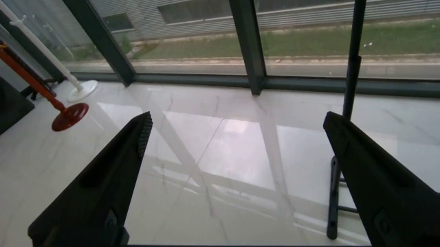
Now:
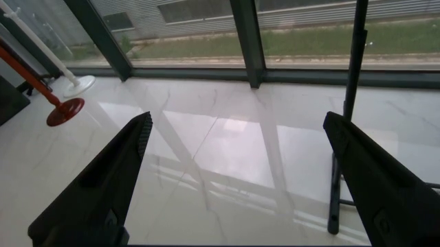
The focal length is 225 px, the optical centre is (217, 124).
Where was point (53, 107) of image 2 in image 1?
[58, 112]
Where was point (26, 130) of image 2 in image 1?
[31, 134]
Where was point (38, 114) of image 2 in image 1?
[43, 119]
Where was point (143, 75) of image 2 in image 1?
[146, 80]
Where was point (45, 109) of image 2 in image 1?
[50, 114]
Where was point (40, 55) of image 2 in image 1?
[43, 60]
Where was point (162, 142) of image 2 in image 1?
[165, 146]
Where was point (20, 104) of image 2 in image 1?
[25, 109]
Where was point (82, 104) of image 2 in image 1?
[86, 109]
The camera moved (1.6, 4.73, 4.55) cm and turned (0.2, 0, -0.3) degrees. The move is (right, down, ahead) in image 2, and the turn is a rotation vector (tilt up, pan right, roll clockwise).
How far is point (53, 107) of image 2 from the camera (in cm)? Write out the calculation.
In image 1: (58, 112)
Lens distortion: small
Corrected for the turn = (58, 112) rotated by (-0.2, 0, 0.3) degrees = (58, 112)
Disparity in x = 58 − 53 = 5 px, too small to triangulate
Depth ≈ 240.0 cm
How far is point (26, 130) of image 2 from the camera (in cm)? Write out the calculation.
In image 1: (31, 134)
Lens distortion: small
Corrected for the turn = (31, 134) rotated by (-0.2, 0, 0.3) degrees = (31, 134)
Disparity in x = 31 − 26 = 5 px, too small to triangulate
Depth ≈ 223.5 cm
